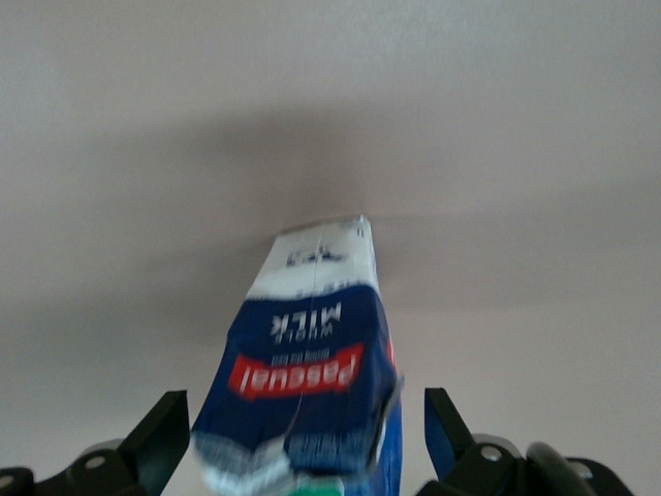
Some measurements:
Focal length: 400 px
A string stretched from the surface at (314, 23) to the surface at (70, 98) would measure 18 centimetres.
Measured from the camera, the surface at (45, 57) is 27 centimetres away.
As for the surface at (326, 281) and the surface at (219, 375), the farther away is the surface at (326, 281).
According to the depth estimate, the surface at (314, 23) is 25 centimetres from the camera.
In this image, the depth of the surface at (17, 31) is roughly 26 centimetres.
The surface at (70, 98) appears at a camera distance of 28 centimetres.
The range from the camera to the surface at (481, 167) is 29 centimetres.
